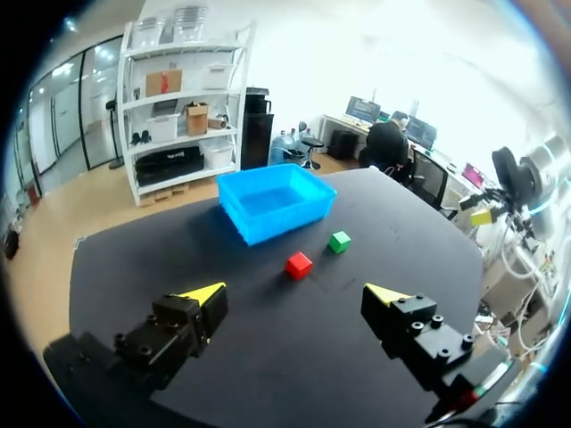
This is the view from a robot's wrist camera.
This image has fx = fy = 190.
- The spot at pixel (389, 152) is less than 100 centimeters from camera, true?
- No
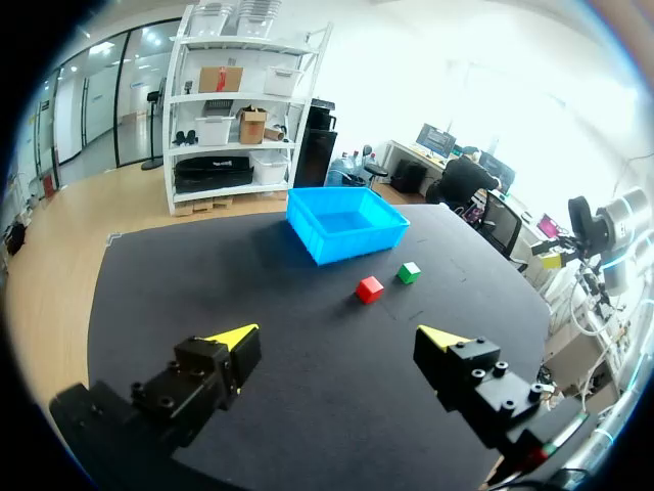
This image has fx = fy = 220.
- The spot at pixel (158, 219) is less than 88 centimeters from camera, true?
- No
